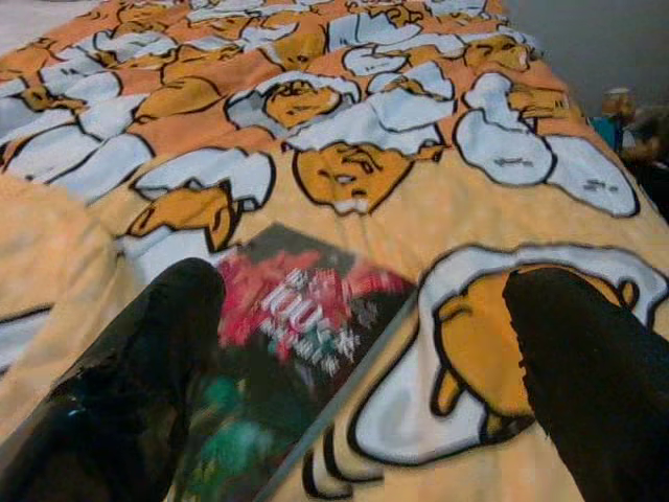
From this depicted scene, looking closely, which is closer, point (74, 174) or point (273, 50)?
point (74, 174)

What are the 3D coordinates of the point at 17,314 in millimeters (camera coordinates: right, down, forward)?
(-210, 43, 282)

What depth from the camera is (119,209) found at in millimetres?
382

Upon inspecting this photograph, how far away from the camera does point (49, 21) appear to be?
0.92m

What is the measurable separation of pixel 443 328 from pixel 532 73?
49.9 centimetres

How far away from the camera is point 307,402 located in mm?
245

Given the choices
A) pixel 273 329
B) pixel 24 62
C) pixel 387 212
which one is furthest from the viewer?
pixel 24 62

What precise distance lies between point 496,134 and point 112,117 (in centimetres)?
46.1

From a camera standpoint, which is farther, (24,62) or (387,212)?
(24,62)

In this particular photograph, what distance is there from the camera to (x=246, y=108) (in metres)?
0.55

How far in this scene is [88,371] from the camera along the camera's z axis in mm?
61

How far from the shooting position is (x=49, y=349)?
26.2cm

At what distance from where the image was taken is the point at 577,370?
0.07 meters

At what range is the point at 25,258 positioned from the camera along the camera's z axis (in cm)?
31.5

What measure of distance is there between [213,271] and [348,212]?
0.28 m

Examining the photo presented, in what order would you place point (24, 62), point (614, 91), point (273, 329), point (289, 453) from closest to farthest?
point (289, 453) < point (273, 329) < point (24, 62) < point (614, 91)

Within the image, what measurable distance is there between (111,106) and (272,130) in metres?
0.23

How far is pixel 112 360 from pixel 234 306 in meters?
0.24

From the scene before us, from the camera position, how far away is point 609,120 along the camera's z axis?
102.2 cm

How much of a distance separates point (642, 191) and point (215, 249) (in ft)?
1.35

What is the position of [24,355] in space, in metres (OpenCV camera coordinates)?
(-0.189, 0.064, 0.259)

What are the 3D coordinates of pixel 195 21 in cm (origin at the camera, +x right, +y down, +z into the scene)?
(-28.3, -46.4, 86.5)

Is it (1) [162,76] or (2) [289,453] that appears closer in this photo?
(2) [289,453]
